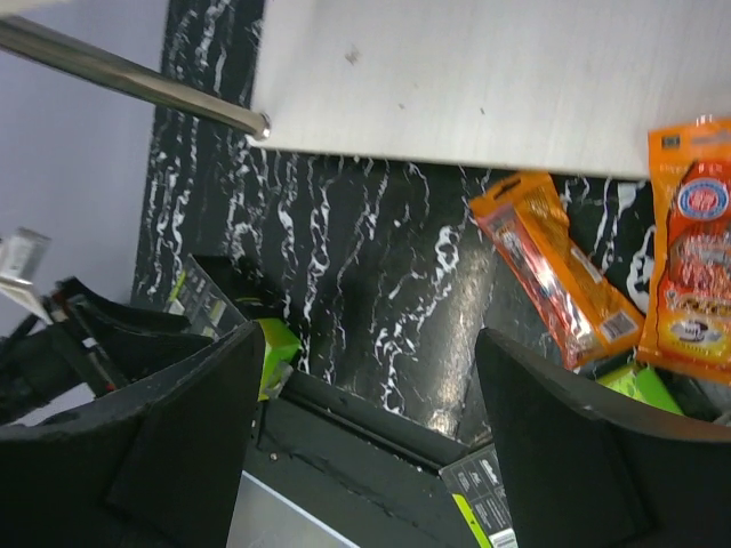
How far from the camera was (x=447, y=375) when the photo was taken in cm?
44.1

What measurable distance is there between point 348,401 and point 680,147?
39.0cm

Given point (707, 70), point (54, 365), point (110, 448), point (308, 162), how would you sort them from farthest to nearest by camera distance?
point (308, 162), point (54, 365), point (707, 70), point (110, 448)

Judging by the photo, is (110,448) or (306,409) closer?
(110,448)

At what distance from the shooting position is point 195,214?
648 mm

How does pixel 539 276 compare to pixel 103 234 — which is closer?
pixel 539 276

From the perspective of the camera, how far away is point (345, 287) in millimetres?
506

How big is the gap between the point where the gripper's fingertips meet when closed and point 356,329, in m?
0.35

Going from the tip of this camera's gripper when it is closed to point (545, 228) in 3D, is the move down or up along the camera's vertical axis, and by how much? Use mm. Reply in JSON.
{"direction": "up", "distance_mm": 61}

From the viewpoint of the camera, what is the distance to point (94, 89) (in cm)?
68.0

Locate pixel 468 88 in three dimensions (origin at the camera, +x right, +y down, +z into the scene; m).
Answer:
(0.079, -0.153, 0.358)

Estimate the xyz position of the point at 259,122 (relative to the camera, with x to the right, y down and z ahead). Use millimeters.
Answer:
(-117, -166, 473)

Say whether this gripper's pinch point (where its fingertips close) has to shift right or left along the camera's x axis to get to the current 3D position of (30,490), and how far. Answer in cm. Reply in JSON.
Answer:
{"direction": "left", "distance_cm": 3.9}

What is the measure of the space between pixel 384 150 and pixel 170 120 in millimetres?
441

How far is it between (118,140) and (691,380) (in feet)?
2.69

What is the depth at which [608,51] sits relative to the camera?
0.30 metres

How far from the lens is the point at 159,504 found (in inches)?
3.11

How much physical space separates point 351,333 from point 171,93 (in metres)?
0.29

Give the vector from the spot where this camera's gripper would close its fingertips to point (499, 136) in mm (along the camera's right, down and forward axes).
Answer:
(102, -130, 196)

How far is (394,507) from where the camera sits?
1.544ft

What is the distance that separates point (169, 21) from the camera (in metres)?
0.68

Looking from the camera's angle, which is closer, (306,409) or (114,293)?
(306,409)

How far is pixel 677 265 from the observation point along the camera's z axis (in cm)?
30.0

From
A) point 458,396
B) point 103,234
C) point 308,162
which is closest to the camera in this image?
point 458,396

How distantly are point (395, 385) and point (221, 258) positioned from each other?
0.991 ft

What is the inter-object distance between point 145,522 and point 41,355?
355 millimetres

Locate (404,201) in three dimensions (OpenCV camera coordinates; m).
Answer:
(0.036, -0.080, 0.464)
